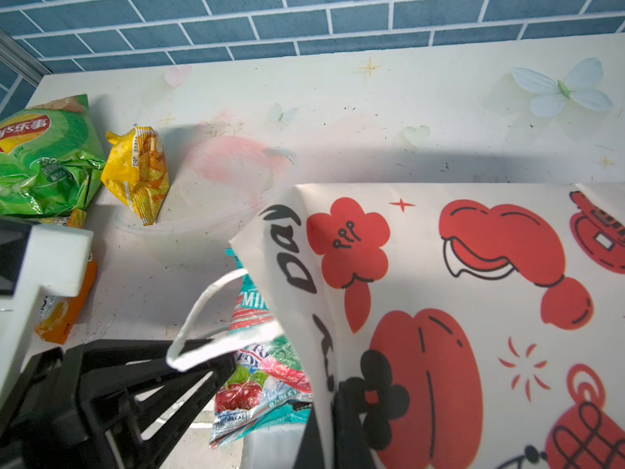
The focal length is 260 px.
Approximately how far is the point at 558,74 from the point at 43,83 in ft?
2.851

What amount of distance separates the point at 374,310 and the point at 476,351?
48mm

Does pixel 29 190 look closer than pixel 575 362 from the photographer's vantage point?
No

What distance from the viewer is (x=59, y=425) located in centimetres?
11.9

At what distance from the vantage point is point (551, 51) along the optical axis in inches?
13.64

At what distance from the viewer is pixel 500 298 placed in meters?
0.122

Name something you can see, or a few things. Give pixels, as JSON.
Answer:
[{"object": "white cord handle", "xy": [193, 314]}]

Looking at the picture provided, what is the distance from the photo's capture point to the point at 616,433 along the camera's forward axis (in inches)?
3.70

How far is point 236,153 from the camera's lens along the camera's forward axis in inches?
15.45

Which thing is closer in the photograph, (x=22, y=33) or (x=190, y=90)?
(x=190, y=90)

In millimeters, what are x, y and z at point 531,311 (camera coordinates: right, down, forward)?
(105, 35, 119)

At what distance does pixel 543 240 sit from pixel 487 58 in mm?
348

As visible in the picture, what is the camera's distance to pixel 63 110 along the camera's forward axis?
421 millimetres

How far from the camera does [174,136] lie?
16.94 inches

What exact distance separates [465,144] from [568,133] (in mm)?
117

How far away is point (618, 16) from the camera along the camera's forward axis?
1.110ft

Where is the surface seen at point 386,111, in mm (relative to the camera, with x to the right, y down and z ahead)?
(104, -157, 364)

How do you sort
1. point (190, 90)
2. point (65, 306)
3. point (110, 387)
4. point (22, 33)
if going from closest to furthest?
point (110, 387)
point (65, 306)
point (190, 90)
point (22, 33)
